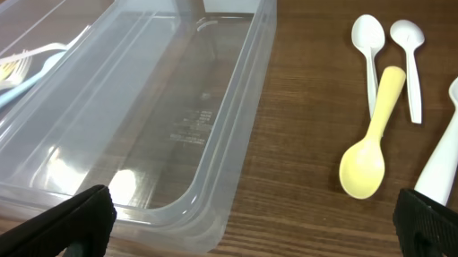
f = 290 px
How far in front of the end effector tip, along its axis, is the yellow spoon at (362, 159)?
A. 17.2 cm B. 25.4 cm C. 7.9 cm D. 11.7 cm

D

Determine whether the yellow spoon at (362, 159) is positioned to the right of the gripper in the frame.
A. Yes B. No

A

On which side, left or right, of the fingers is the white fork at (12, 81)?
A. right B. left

B

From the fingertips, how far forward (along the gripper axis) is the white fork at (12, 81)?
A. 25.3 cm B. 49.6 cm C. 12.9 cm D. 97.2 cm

A

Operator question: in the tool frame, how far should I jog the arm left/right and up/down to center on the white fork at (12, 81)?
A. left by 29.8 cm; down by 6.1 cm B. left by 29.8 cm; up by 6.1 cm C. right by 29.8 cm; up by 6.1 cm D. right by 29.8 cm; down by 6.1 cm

A

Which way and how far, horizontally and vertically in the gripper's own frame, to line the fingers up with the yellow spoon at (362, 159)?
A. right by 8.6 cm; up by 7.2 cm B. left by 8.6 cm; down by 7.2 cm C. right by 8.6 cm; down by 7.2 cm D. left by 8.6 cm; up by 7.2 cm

C

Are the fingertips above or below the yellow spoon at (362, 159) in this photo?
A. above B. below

B

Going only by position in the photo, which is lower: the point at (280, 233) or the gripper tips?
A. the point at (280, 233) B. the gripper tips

A

